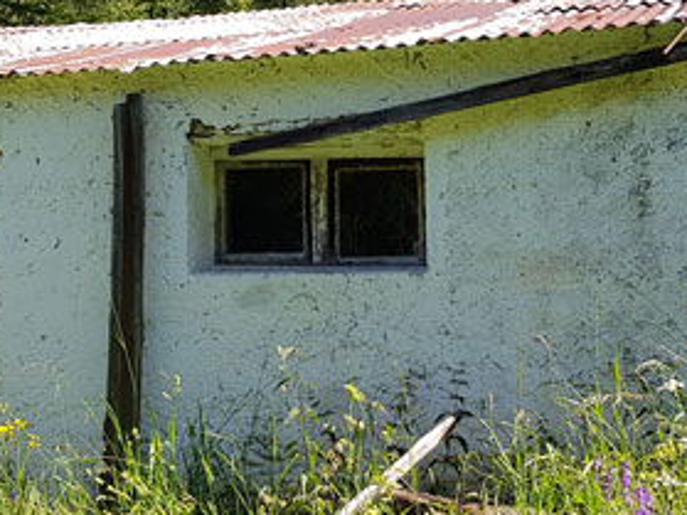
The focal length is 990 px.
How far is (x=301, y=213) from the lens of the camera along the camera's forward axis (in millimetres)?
5621

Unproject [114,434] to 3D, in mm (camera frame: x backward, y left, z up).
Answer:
(-5351, 1255, -969)

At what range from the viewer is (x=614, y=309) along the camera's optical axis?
4.82m

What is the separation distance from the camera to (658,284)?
4.77 meters

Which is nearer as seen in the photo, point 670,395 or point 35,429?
point 670,395

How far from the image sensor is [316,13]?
7489 mm

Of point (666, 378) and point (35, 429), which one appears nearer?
point (666, 378)

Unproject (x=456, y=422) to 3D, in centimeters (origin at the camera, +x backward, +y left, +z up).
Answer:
(-482, -54, -79)

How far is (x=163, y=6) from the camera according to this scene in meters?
14.1

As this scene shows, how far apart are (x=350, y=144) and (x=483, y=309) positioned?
1.17 m

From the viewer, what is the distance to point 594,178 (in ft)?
16.0

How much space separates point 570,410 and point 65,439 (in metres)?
2.77

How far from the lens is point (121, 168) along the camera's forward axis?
5309mm

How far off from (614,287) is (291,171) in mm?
1886

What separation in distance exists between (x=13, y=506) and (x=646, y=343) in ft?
9.91

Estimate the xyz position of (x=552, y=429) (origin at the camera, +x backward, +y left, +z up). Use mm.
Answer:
(-4887, -1005, -830)

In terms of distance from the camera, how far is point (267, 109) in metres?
5.28

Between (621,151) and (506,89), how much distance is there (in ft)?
2.04

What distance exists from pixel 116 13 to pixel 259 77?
9.13m

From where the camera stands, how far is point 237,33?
20.7ft
